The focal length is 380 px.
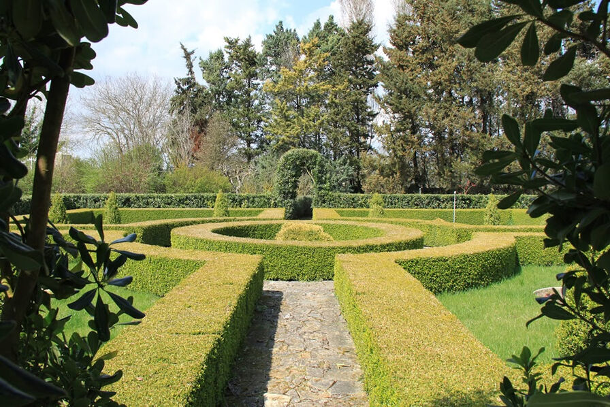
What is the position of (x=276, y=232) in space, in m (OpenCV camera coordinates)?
(-0.85, 0.88, 11.40)

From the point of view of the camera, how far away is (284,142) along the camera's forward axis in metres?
28.8

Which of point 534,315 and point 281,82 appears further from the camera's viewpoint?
point 281,82

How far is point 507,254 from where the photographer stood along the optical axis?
25.2 feet

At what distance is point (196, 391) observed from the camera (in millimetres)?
2416

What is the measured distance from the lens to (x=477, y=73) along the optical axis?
2461 cm

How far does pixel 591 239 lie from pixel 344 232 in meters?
10.7

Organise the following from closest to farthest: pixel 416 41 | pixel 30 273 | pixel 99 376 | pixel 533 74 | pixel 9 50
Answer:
1. pixel 9 50
2. pixel 30 273
3. pixel 99 376
4. pixel 533 74
5. pixel 416 41

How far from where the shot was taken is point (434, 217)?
17.7 meters

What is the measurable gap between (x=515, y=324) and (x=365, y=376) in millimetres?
2559

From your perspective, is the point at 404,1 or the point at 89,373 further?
the point at 404,1

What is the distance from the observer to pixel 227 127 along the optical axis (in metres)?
29.9

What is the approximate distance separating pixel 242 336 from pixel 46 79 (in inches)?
161

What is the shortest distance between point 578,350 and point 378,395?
2.44 m

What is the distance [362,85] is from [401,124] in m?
5.28

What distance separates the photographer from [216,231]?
32.2 ft

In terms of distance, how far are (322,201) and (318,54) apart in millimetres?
14302

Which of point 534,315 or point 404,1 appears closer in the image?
point 534,315

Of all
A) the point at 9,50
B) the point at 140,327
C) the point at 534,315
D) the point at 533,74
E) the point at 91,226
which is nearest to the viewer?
the point at 9,50

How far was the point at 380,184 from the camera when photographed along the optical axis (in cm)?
2630

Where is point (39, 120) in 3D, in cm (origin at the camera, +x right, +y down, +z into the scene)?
(-1235, -385, 1755)

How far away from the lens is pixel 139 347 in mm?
2844

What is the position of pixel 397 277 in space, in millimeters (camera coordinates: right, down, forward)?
(1276, 1014, 5172)
